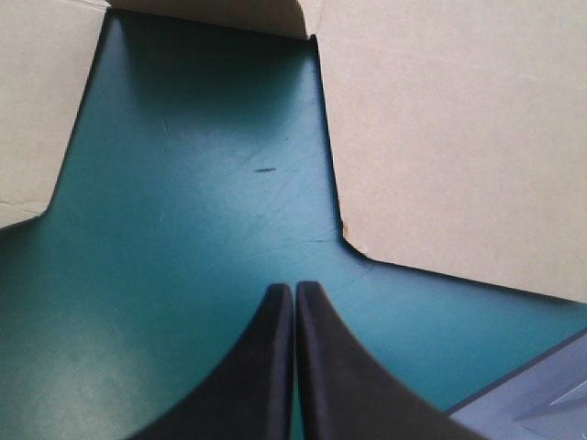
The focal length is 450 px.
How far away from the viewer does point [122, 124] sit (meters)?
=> 0.214 meters
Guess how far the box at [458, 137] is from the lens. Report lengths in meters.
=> 0.218 meters
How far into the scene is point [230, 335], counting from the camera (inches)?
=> 7.7 inches
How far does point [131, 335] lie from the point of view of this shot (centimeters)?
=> 19.5 centimeters
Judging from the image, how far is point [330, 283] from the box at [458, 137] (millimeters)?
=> 93 millimeters
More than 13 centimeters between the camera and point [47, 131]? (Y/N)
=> Y
